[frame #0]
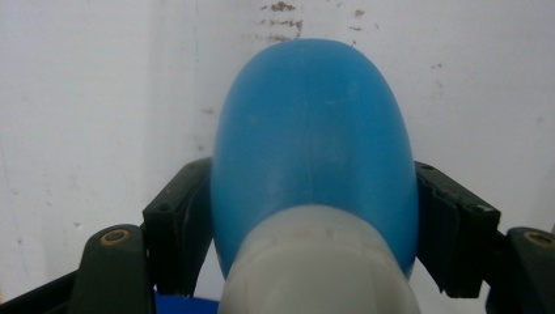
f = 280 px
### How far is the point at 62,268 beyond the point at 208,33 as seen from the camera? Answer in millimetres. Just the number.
73

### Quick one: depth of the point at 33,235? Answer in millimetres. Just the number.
275

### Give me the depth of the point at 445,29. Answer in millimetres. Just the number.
193

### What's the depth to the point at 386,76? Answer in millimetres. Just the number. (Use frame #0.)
205

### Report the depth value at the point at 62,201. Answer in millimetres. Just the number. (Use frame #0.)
260

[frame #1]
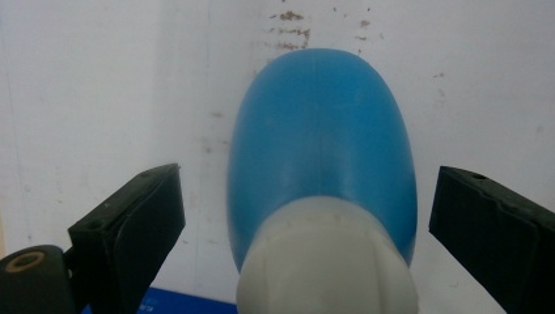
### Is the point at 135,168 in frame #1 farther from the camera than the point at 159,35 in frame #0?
yes

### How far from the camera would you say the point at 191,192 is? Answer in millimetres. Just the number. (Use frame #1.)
252

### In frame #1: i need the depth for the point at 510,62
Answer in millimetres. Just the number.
200

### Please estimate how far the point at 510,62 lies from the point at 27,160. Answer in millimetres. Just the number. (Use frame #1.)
411

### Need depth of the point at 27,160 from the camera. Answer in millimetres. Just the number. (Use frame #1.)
264

